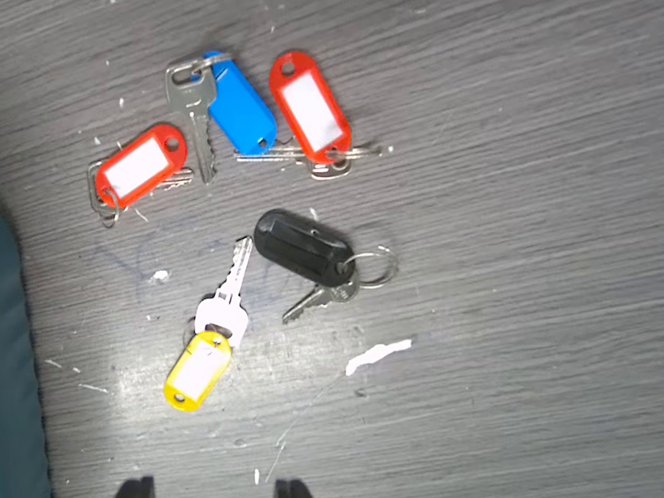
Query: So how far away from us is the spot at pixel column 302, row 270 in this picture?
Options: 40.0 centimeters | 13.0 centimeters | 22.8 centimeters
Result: 22.8 centimeters
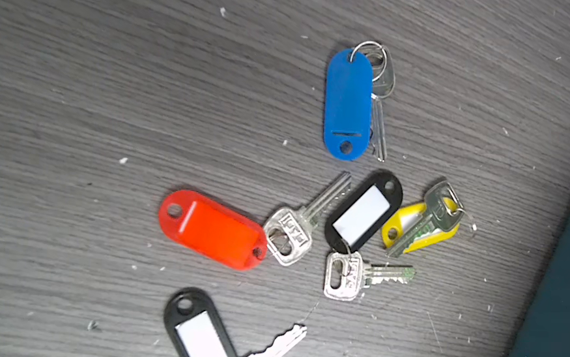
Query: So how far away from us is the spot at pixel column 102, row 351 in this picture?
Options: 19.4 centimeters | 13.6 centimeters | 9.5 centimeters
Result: 19.4 centimeters
